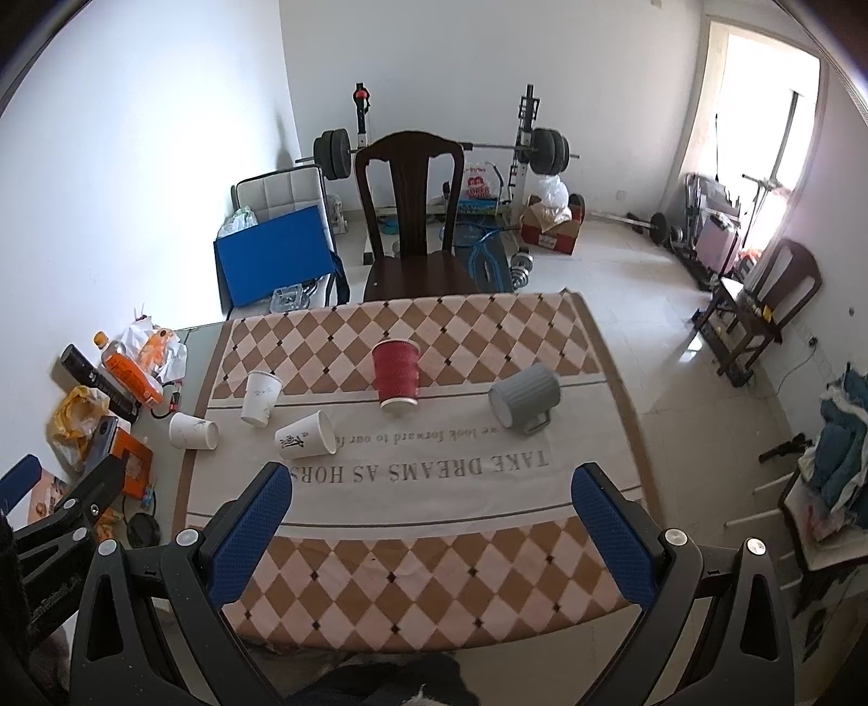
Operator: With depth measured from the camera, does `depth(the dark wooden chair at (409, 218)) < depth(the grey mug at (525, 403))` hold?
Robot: no
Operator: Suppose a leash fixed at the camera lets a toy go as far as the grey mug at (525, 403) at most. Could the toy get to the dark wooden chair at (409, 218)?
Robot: no
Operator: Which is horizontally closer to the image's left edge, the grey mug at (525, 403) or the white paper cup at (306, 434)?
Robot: the white paper cup
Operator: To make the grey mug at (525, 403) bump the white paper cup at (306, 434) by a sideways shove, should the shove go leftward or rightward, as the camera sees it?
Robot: leftward
